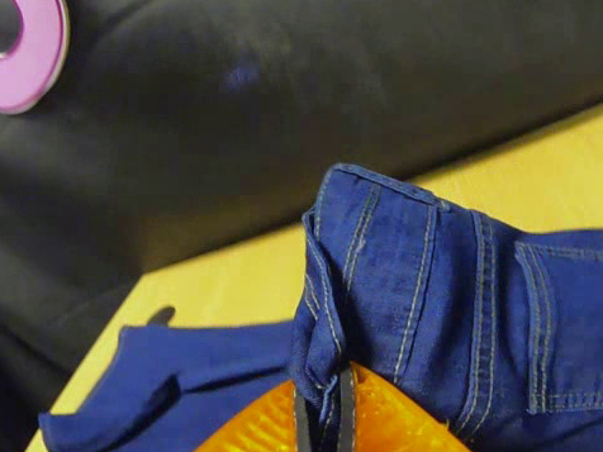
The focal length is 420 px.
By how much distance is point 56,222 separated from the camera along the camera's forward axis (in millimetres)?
539

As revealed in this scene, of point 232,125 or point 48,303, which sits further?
point 48,303

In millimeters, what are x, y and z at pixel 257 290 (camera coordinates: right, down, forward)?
(-47, 79, 430)

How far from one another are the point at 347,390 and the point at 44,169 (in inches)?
21.24

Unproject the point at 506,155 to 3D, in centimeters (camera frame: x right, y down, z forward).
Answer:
(21.4, -8.1, 37.8)

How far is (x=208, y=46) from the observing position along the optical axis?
36.1 cm

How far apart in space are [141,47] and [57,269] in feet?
1.492

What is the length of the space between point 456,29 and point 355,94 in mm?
126

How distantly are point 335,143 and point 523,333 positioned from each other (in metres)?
0.310

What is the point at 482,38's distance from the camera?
1.056 ft

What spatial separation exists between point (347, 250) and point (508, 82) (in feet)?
1.049

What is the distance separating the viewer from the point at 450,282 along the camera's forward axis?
148 mm

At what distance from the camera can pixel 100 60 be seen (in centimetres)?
37.7

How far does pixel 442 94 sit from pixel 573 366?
317 millimetres

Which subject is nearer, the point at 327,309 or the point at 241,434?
the point at 241,434

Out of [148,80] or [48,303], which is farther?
[48,303]

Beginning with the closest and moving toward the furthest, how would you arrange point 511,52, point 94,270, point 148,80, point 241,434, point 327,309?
point 241,434 → point 327,309 → point 511,52 → point 148,80 → point 94,270

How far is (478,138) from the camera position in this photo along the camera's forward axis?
1.288ft

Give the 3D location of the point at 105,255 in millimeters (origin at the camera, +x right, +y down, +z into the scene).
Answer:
(-300, 55, 569)

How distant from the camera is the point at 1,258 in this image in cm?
59.7

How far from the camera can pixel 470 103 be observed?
0.367 meters

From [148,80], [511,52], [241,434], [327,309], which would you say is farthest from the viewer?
[148,80]

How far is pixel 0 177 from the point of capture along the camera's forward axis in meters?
0.502
